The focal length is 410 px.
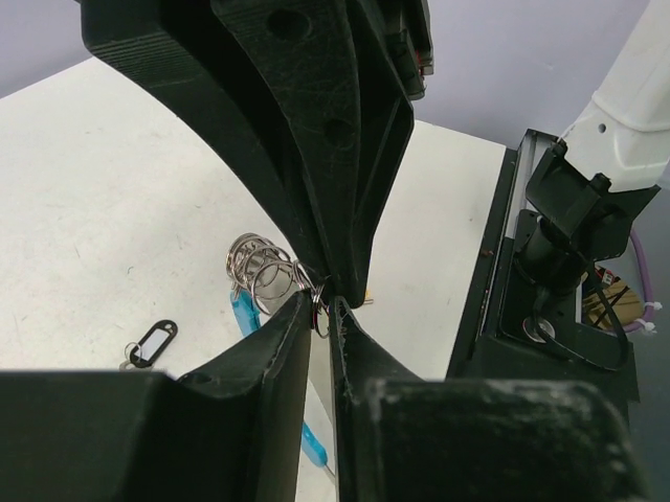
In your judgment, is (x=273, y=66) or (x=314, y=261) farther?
(x=314, y=261)

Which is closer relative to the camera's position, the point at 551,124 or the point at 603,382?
the point at 603,382

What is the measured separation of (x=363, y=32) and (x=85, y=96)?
66.8cm

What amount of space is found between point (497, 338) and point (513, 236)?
0.144 metres

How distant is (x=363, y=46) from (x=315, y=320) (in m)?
0.089

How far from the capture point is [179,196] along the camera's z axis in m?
0.483

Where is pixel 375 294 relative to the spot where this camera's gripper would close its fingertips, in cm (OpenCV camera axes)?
(4.7, 2.1, 26.0)

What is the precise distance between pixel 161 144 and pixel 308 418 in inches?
16.27

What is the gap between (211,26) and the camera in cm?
8.9

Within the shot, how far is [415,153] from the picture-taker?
22.90 inches

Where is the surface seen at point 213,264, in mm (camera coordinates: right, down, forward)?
(-122, 9, 419)

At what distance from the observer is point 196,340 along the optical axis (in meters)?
0.360

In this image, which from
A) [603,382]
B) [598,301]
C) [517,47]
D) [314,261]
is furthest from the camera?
[517,47]

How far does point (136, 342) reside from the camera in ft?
1.160

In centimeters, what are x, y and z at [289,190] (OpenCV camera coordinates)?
(-1.3, -2.0, 12.4)

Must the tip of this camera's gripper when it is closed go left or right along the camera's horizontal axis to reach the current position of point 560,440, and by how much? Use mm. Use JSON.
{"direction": "right", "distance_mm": 22}

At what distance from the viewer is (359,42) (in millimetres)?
99

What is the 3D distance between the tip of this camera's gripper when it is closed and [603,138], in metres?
0.276

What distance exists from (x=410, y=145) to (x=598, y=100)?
307 millimetres

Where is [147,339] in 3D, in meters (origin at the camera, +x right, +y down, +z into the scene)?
(-0.160, 0.072, 0.352)

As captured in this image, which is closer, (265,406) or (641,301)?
(265,406)

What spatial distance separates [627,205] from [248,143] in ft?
1.090

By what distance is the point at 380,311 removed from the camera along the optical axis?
0.397 metres

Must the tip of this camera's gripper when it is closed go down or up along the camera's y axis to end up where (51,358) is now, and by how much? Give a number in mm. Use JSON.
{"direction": "down", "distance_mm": 68}

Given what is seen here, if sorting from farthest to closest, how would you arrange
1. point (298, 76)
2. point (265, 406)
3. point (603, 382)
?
point (603, 382) > point (298, 76) > point (265, 406)

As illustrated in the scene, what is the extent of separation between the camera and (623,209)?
12.76 inches

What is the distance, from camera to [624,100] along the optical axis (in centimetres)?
28.1
